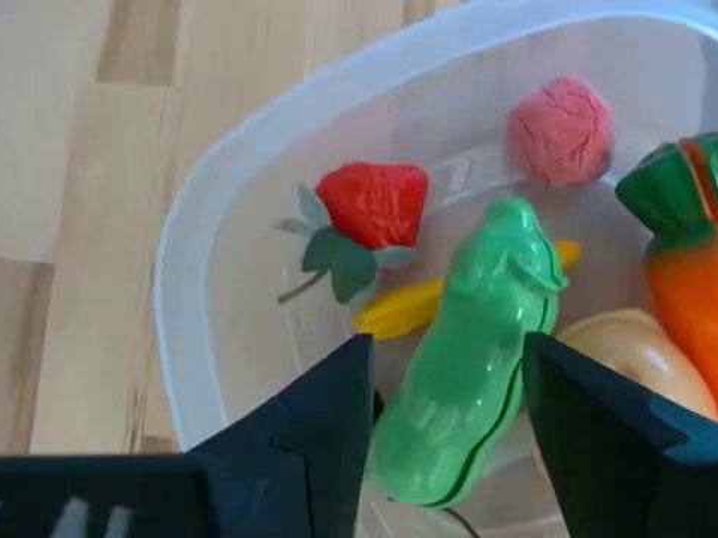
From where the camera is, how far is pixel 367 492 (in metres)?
0.158

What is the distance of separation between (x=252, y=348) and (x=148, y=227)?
0.058m

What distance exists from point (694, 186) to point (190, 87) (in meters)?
0.164

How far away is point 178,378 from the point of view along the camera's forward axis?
7.02 inches

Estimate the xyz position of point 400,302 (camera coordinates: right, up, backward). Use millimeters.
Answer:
(12, -10, -141)

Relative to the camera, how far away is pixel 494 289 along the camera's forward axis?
113 mm

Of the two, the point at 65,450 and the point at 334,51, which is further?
the point at 65,450

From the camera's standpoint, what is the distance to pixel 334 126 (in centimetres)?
16.7

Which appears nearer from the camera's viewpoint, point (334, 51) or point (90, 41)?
point (334, 51)

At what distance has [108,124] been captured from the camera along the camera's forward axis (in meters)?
0.188

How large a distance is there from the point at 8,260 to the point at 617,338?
0.699ft

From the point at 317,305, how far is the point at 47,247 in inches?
4.24

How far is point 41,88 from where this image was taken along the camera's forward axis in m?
0.195

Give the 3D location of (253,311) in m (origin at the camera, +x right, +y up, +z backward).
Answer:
(-0.036, -0.015, -0.172)

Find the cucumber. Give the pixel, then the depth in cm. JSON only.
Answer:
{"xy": [477, 347], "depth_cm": 11.3}

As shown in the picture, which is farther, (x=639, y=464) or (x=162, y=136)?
(x=162, y=136)

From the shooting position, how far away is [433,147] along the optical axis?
15.8 cm

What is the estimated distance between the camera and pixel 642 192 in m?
0.117
